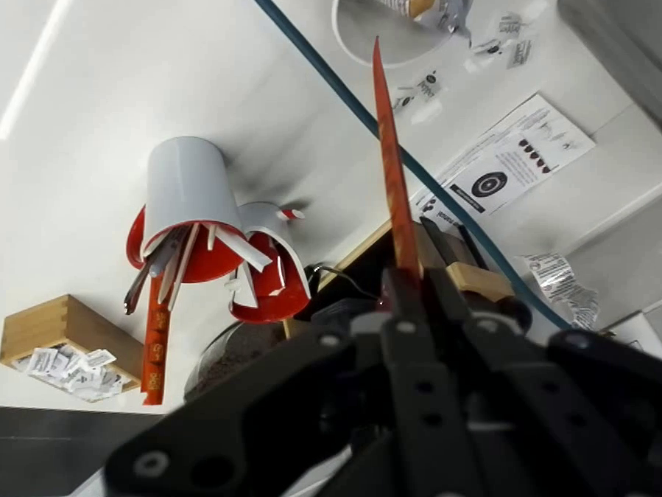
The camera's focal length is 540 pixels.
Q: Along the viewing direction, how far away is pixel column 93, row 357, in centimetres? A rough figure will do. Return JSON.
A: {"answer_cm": 66}
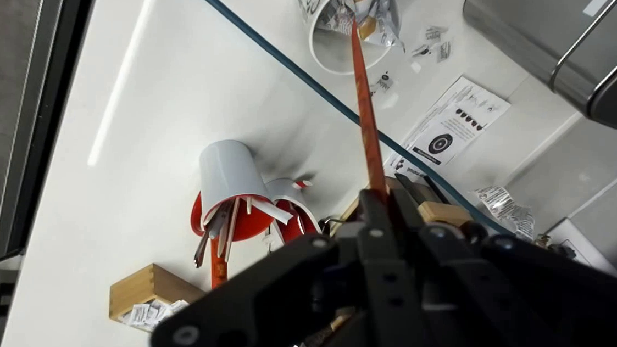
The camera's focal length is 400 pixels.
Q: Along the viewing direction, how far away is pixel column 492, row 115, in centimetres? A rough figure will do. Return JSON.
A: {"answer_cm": 67}
